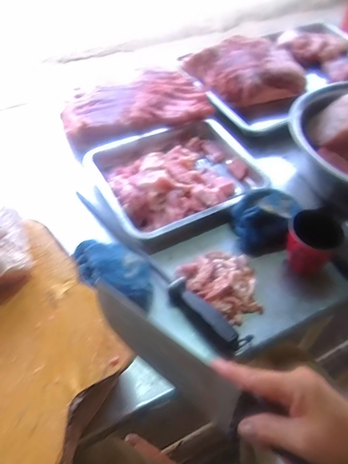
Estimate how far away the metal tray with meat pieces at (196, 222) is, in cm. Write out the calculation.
Endpoints: (109, 207), (244, 149)
True span ≈ 29.9 cm
Apparent span = √((244 - 109)² + (207 - 149)²) = 147 px
Focal length ≈ 370 px
Distance from the camera = focal length × true span / apparent span = 370 × 29.9 / 147 = 75.3 cm
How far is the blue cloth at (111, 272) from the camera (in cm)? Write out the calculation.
Endpoints: (74, 251), (152, 287)
True span ≈ 13.4 cm
Apparent span = √((152 - 74)² + (287 - 251)²) = 86 px
Distance from the camera = focal length × true span / apparent span = 370 × 13.4 / 86 = 57.7 cm
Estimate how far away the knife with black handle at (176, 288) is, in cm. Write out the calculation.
Endpoints: (76, 194), (250, 342)
True span ≈ 36.9 cm
Apparent span = √((250 - 76)² + (342 - 194)²) = 228 px
Distance from the camera = focal length × true span / apparent span = 370 × 36.9 / 228 = 59.9 cm
